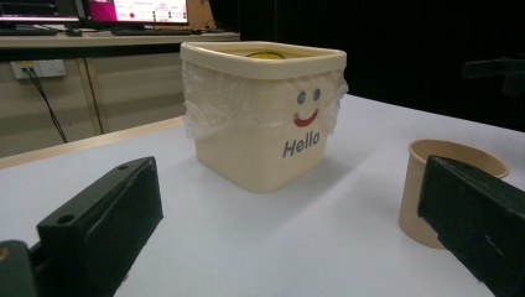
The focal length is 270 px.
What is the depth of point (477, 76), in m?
0.393
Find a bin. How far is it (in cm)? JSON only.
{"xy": [266, 88], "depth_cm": 24.3}
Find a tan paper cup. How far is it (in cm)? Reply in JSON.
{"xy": [424, 147], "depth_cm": 25.7}
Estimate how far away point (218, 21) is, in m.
2.123
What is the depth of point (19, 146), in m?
1.164
